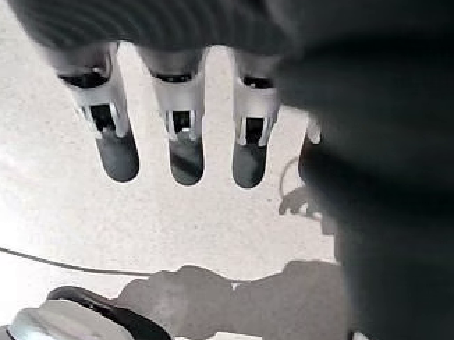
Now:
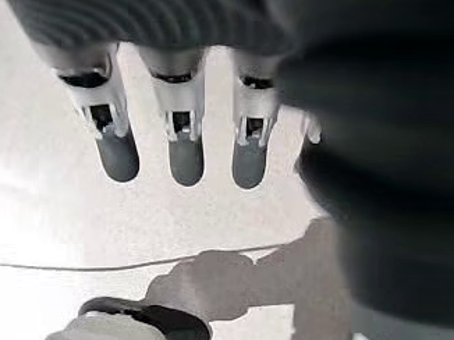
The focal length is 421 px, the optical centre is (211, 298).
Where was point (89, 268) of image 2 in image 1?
[65, 263]
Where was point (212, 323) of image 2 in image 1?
[178, 339]
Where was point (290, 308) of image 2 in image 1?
[258, 339]
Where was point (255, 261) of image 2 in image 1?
[233, 284]
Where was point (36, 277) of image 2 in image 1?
[9, 259]
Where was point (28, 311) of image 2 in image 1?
out of view
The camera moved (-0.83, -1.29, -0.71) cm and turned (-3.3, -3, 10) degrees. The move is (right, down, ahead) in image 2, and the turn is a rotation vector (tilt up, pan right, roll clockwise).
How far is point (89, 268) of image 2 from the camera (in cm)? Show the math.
Same point in image 1: (65, 263)
Lens distortion: small
Without the rotation = (65, 263) rotated by (3.3, 3, -10) degrees = (83, 263)
Shift in x = 83 - 89 = -6 px, too small to triangulate
Depth by eye ≈ 63.5 cm
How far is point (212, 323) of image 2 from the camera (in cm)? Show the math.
Same point in image 1: (178, 339)
Lens distortion: small
Without the rotation = (178, 339) rotated by (3.3, 3, -10) degrees = (206, 318)
Shift in x = 206 - 212 = -6 px, too small to triangulate
Depth by eye ≈ 68.0 cm
